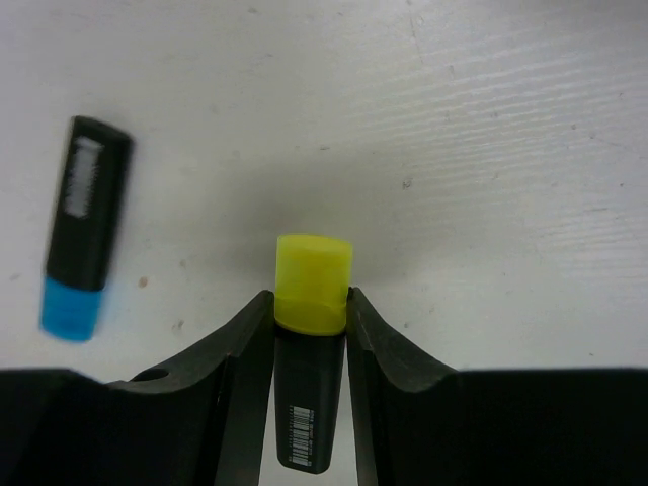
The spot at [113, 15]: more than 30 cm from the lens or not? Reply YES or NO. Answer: NO.
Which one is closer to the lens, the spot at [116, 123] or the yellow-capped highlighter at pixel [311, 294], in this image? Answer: The yellow-capped highlighter at pixel [311, 294].
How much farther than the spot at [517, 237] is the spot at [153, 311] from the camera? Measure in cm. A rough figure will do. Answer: 4 cm.
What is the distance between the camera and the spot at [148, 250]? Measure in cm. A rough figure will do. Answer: 18 cm.
